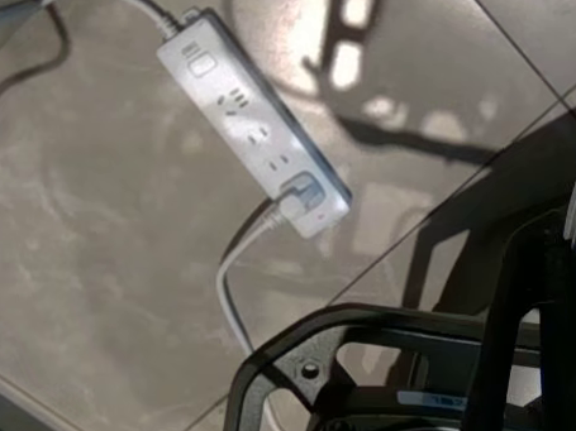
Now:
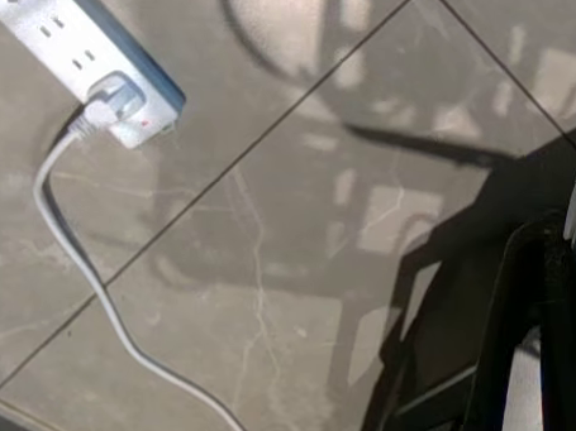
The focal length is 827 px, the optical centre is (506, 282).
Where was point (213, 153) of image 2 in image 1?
[369, 245]
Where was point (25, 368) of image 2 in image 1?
out of view
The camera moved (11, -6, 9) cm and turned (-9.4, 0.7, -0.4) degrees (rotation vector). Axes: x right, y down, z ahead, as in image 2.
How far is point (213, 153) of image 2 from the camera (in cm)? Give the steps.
Same point in image 1: (369, 245)
Lens distortion: small
Without the rotation = (369, 245) rotated by (9.4, -0.7, 0.4) degrees = (356, 106)
Parallax in x = 356 - 213 = 143 px
Pixels from centre = 356 - 506 = -150 px
Depth = (focal length * move right - pixels from centre * move ahead) / parallax = (827 * 11 - (-150) * 9) / 143 = (9097 - (-1350)) / 143 = 10447 / 143 = 73.1 cm
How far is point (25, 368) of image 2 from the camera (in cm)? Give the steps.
Same point in image 1: out of view, so can't triangulate
Depth by eye: about 82.0 cm
